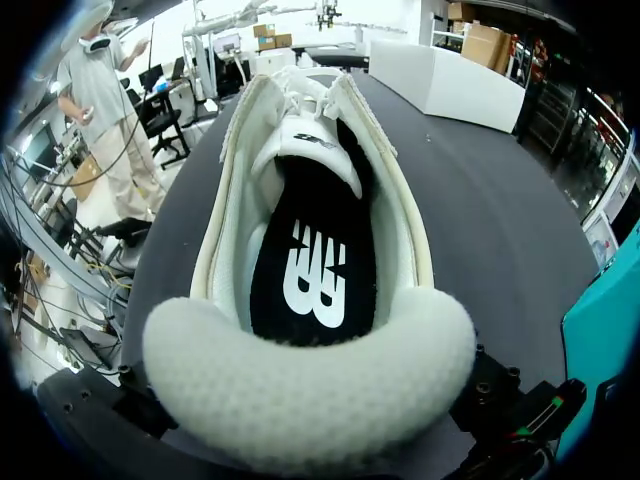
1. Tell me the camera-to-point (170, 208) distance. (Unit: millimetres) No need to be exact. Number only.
187
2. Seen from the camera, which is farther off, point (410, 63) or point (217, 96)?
point (217, 96)
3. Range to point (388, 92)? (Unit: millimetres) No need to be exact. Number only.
405
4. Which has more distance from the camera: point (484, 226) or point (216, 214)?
point (484, 226)
